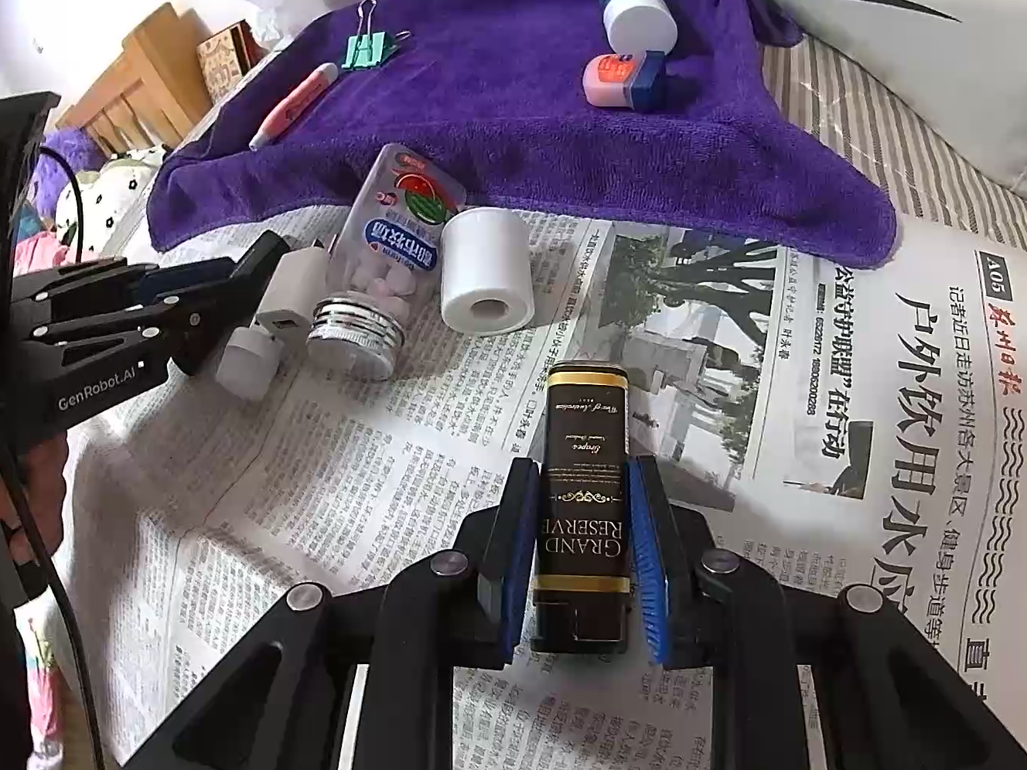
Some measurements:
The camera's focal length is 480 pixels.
quick one: does the white tape roll located at [486, 252] move right or left to get to the newspaper located at [851, 427]?
right
If the white tape roll located at [486, 252] is your reference, is the newspaper located at [851, 427] up or down in this image?
down
Would the white tape roll located at [486, 252] be too wide to fit between fingers spread 50 mm apart? Answer yes or no.
no
